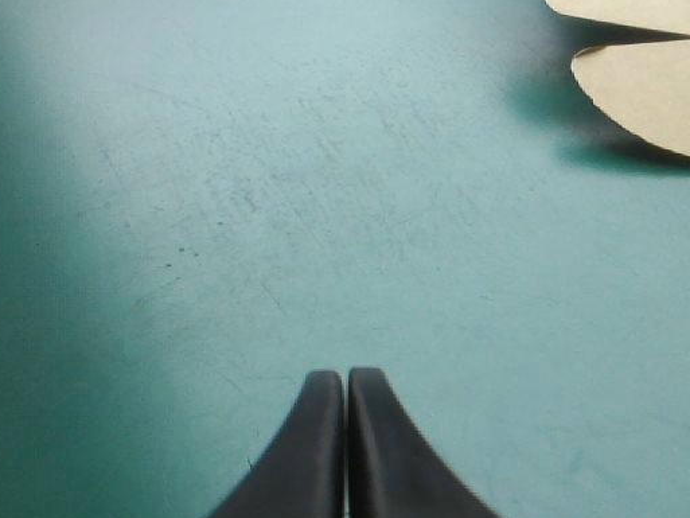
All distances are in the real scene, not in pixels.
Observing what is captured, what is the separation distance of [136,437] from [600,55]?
381 millimetres

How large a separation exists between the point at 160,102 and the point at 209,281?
18.7 centimetres

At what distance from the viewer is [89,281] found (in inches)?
14.73

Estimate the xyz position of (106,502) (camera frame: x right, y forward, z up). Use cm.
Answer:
(-10.1, 28.8, -10.4)

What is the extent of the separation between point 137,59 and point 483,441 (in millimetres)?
406

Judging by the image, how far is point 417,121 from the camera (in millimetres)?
471

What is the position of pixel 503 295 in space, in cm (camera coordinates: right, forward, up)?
(8.5, 35.9, -1.9)

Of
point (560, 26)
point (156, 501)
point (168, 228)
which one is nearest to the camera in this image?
point (156, 501)

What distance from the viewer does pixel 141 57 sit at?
0.536m

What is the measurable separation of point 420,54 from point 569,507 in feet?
1.213

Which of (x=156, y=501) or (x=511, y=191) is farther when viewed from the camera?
(x=511, y=191)

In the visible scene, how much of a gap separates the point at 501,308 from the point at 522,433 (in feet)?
0.236

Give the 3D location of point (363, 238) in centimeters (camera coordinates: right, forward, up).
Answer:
(1.1, 39.2, 1.2)

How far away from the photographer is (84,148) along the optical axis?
45.7 cm

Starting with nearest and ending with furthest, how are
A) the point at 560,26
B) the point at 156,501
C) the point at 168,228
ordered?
1. the point at 156,501
2. the point at 168,228
3. the point at 560,26

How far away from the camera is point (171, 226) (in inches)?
15.91

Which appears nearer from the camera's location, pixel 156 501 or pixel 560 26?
pixel 156 501

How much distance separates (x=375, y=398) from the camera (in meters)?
0.104

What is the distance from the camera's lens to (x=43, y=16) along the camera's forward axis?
0.582 metres

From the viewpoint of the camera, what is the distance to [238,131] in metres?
0.469

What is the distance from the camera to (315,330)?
346mm

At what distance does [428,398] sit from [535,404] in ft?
0.162

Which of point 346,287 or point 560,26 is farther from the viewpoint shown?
point 560,26
